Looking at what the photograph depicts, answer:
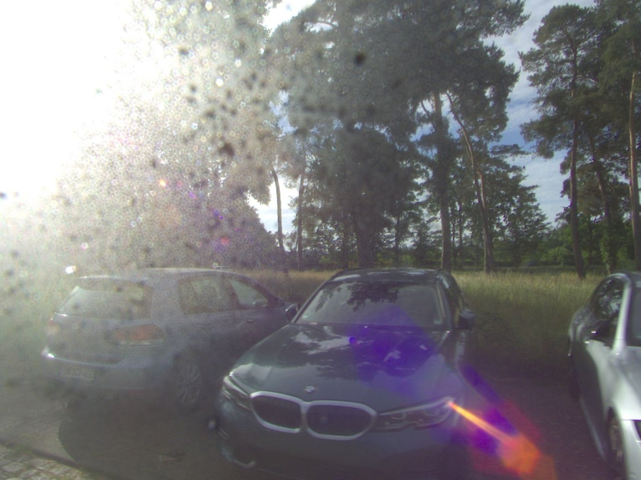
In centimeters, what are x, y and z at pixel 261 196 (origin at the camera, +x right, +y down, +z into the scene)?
(-303, -213, 2300)

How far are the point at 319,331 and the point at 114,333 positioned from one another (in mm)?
2037

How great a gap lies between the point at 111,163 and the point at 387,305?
24.9 metres

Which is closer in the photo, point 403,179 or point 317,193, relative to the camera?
point 403,179

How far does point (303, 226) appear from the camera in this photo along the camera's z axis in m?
55.1

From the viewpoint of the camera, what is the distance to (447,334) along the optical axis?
3973 millimetres

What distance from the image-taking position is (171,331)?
4.36 meters

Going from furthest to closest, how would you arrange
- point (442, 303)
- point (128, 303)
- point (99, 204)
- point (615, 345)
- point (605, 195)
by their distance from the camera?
point (605, 195) → point (99, 204) → point (128, 303) → point (442, 303) → point (615, 345)

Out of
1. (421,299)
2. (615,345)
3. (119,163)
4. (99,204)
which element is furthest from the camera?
(99,204)

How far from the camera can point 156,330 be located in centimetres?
413

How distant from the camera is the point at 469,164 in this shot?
5332 cm

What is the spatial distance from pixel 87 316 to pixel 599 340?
4.50 meters

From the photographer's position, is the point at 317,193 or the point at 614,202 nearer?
the point at 614,202

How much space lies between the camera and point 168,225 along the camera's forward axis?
77.3 feet

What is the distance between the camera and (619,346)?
11.2 ft

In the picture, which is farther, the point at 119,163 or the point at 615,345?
the point at 119,163

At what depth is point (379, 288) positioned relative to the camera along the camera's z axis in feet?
15.7

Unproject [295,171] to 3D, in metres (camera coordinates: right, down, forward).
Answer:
(-0.50, -1.28, 8.79)

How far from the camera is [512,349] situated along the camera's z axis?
6.08m

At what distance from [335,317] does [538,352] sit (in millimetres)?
2946

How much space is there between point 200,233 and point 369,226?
13.8 meters

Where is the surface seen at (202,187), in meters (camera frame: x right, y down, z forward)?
(-6.19, -2.67, 23.46)

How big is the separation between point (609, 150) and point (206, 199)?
34.4m
